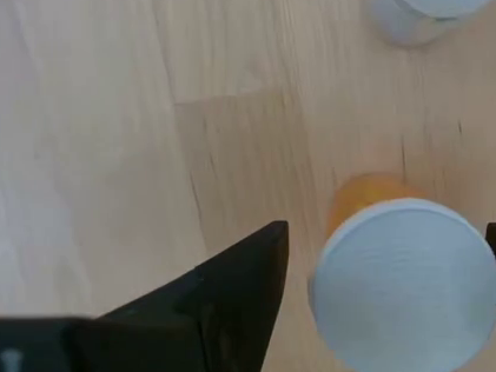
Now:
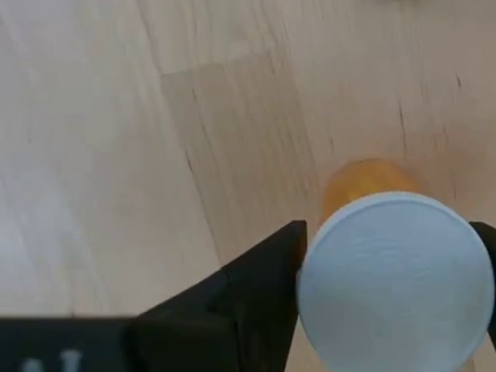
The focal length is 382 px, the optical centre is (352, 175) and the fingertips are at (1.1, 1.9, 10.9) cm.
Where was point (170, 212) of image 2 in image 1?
[167, 229]
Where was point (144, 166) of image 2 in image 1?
[147, 185]
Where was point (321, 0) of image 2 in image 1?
[334, 45]
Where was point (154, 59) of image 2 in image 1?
[169, 90]
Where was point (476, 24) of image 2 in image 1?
[479, 76]
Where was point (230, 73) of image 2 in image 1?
[241, 104]
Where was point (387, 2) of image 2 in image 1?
[396, 52]
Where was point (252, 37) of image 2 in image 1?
[266, 75]
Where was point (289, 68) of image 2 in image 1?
[299, 104]
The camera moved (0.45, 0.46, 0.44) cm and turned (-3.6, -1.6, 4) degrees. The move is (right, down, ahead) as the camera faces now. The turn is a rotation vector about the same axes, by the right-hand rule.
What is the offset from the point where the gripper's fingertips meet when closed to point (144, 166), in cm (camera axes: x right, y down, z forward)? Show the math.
Match in image 1: (147, 185)
Lens distortion: small
With the camera's turn undone = (147, 185) rotated by (3.6, 1.6, -4) degrees = (161, 175)
Disparity in x = 161 - 144 = 17 px
Pixels from centre = 161 - 352 = -191 px
Depth = (focal length × move right - pixels from centre × move ahead) / disparity = (382 × 0.45 - (-191) × 0.44) / 17 = (171.9 - (-84.04)) / 17 = 255.94 / 17 = 15.1 cm
Right of the camera = (x - centre x) × depth / focal length = (144 - 352) × 15.1 / 382 = -8.2 cm
Down from the camera = (y - centre y) × depth / focal length = (166 - 175) × 15.1 / 382 = -0.4 cm
Offset = (right, down, depth) - fingertips = (-8.2, -0.4, 15.1) - (1.1, 1.9, 10.9) = (-9.3, -2.3, 4.2) cm
If I closed now, would that point be between the fingertips? no
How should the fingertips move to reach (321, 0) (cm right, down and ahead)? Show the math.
Match in image 1: (334, 45)
Lens distortion: small
With the camera's turn undone = (334, 45) rotated by (3.6, 1.6, -4) degrees = (334, 19)
Disparity in y = 19 - 0 = 19 px
Pixels from centre = 19 - 175 = -156 px
Depth = (focal length × move down - pixels from centre × move ahead) / disparity = (382 × 0.46 - (-156) × 0.44) / 19 = (175.72 - (-68.64)) / 19 = 244.36 / 19 = 12.9 cm
Right of the camera = (x - centre x) × depth / focal length = (321 - 352) × 12.9 / 382 = -1.0 cm
Down from the camera = (y - centre y) × depth / focal length = (0 - 175) × 12.9 / 382 = -5.9 cm
Offset = (right, down, depth) - fingertips = (-1.0, -5.9, 12.9) - (1.1, 1.9, 10.9) = (-2.1, -7.8, 2.0) cm
If I closed now, would that point be between the fingertips? no
